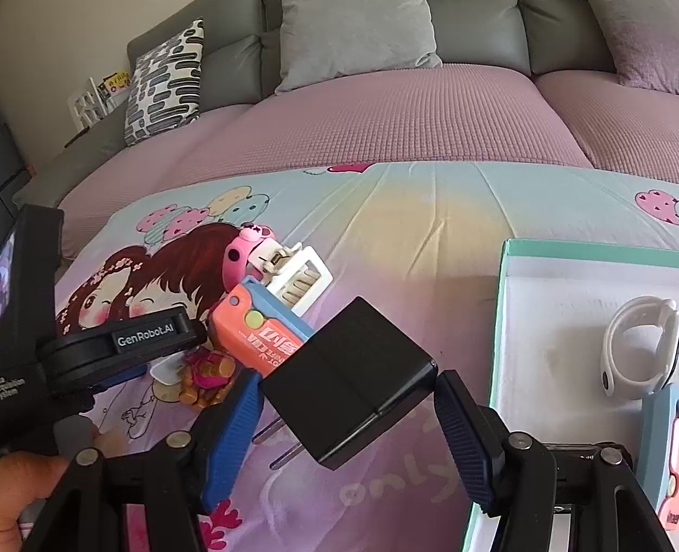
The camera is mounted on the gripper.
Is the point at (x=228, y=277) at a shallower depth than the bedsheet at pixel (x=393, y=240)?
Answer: yes
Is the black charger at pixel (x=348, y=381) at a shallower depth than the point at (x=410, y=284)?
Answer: yes
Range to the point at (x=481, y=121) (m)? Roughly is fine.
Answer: 0.39 m
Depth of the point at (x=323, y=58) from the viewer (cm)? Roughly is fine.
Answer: 66 cm
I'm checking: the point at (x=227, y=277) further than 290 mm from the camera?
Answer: no
